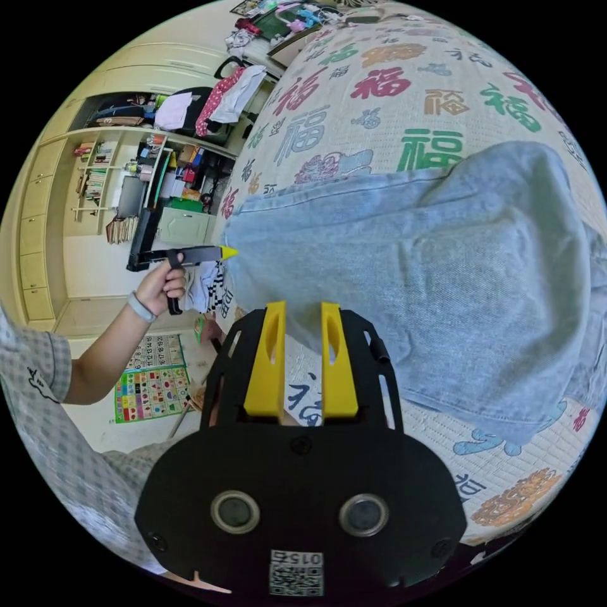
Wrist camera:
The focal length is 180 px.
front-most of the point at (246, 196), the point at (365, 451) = the point at (365, 451)
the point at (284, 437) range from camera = 0.047 m
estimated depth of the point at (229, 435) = 0.046 m
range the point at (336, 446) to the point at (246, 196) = 0.700 m
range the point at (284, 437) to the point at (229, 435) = 0.018 m
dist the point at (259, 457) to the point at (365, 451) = 0.032 m
